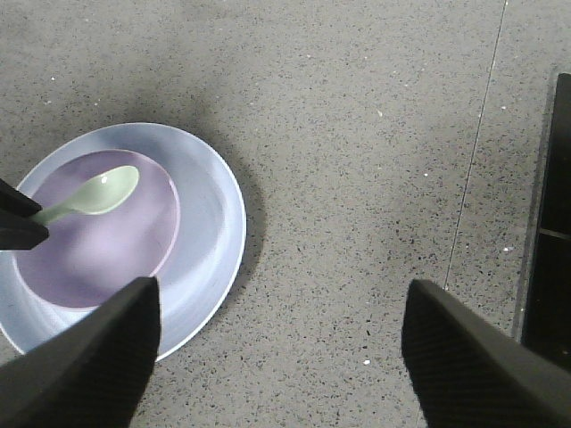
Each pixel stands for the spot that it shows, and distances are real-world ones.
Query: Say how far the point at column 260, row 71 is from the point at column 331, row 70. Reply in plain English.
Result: Straight line: 7.5 cm.
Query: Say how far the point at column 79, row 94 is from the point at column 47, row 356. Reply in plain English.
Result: Straight line: 46.6 cm.
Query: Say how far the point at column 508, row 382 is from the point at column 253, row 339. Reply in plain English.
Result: Straight line: 29.8 cm.
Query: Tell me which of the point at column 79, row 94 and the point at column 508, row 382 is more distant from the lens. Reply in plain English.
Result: The point at column 79, row 94 is deeper.
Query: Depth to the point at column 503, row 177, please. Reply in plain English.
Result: Around 39.1 cm.
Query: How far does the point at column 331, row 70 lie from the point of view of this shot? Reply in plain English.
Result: About 46.0 cm from the camera.
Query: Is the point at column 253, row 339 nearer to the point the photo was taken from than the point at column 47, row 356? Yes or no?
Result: no
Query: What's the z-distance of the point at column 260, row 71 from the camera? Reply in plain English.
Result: The camera is 47.0 cm from the point at column 260, row 71.
